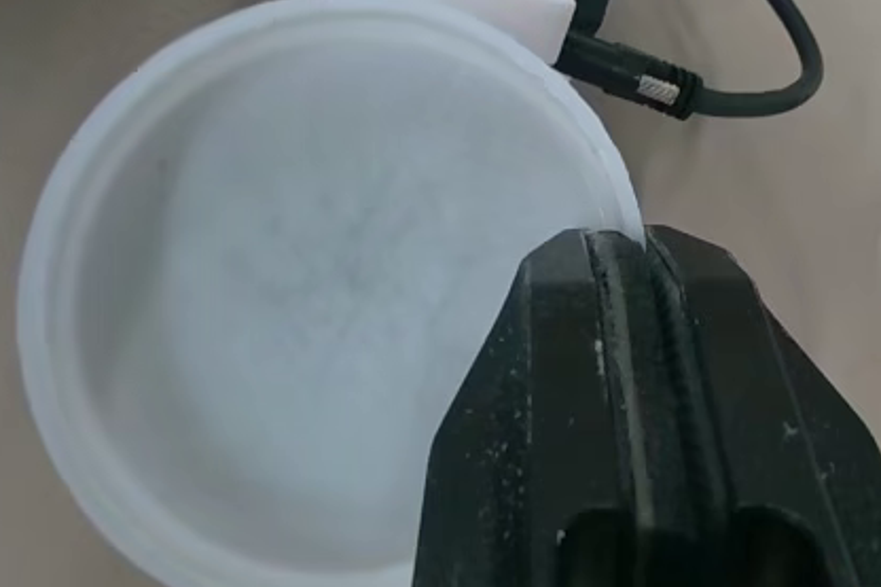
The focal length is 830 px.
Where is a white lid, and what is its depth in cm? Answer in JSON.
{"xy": [286, 225], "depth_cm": 10.5}
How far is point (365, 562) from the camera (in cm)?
9.5
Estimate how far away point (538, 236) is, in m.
0.107
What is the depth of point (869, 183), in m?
0.311
